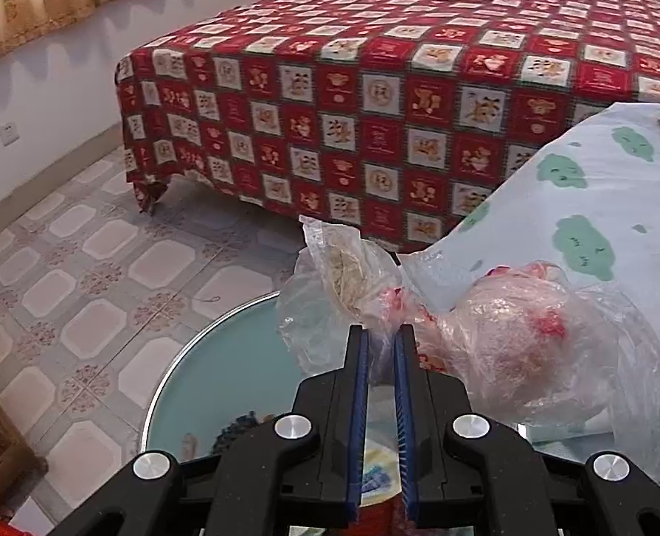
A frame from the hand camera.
For this image, determine the depth of the spot at pixel (x=12, y=37). (in meters) Answer in JSON.
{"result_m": 1.339}
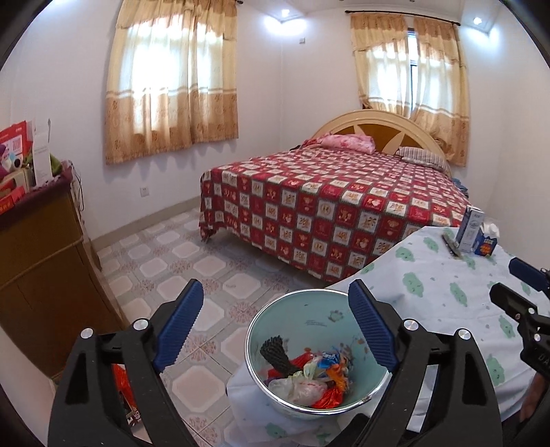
For this image, determine the depth of the spot at pixel (x=302, y=221). (in meters) Answer in JSON.
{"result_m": 1.012}
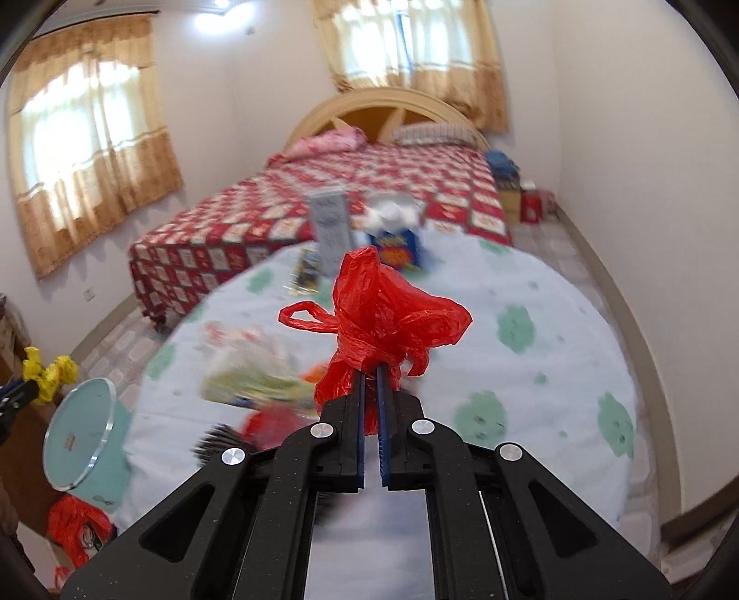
For this image, determine the depth of the spot at pixel (x=473, y=536). (in meters) Answer in JSON.
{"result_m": 0.038}
